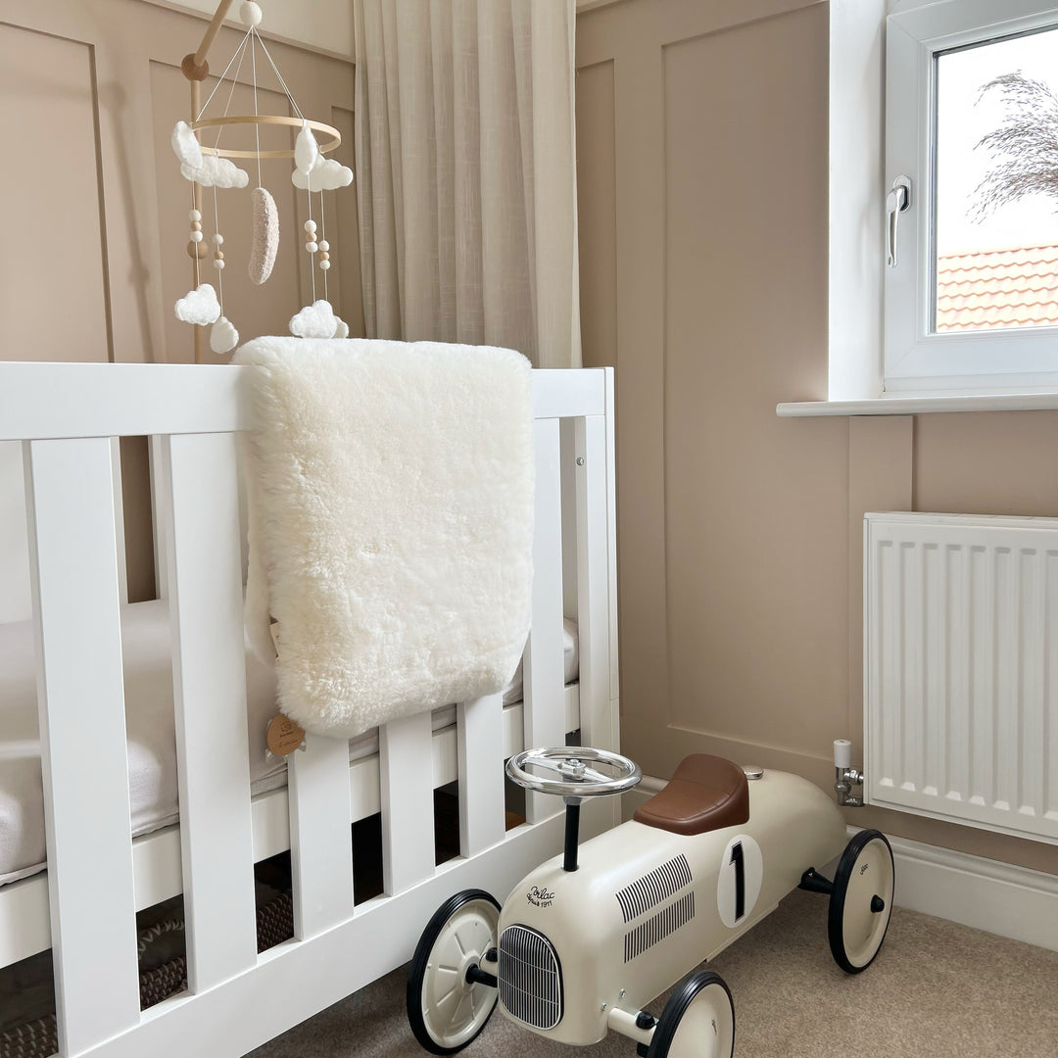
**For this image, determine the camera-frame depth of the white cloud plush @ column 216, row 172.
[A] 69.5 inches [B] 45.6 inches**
A

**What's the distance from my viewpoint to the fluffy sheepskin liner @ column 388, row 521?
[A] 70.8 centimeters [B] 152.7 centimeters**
B

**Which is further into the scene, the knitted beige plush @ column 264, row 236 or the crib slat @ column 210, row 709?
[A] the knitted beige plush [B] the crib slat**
A

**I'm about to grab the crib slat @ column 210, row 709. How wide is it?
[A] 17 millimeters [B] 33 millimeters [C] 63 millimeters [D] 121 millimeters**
C

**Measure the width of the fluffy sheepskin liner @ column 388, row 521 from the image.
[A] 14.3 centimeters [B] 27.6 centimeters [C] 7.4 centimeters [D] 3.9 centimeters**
B

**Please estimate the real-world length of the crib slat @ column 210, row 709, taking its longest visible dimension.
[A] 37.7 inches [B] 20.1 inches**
B

